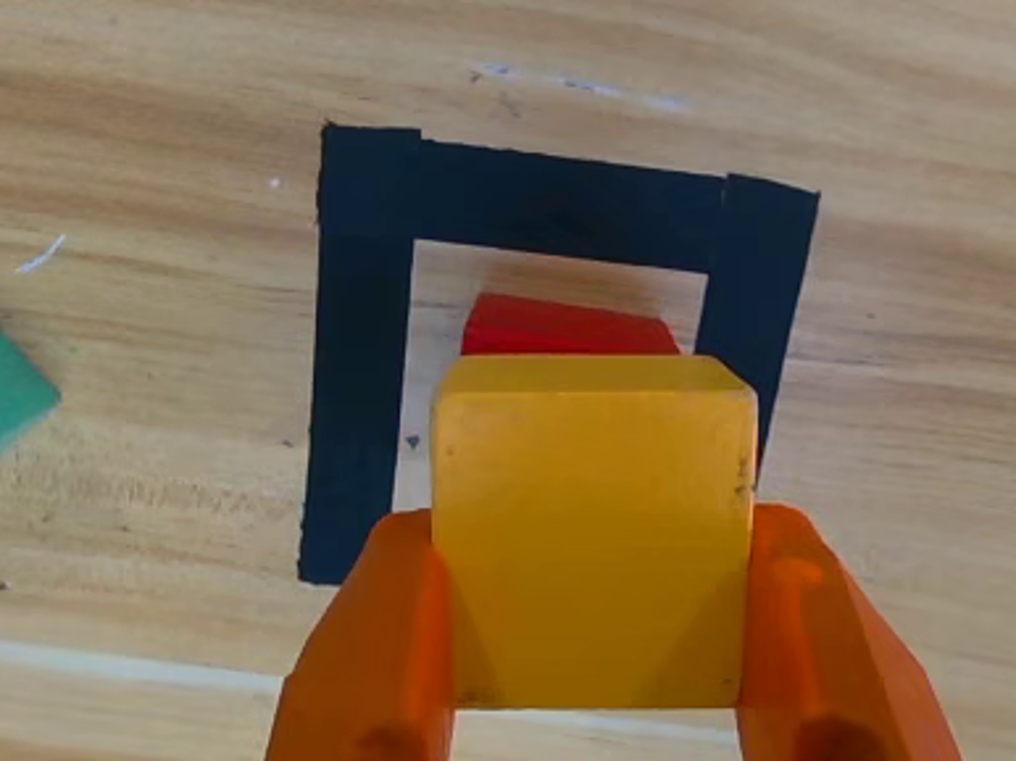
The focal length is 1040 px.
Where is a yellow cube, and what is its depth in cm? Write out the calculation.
Location: (590, 477)
Opposite edges: (432, 531), (748, 531)
Apparent size = 748 - 432 = 316 px
Actual size ~ 4.0 cm
Distance = focal length * actual size / apparent size = 1040 * 4.0 / 316 = 13.2 cm
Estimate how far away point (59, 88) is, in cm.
20.7
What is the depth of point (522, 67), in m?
0.205
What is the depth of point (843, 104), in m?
0.206
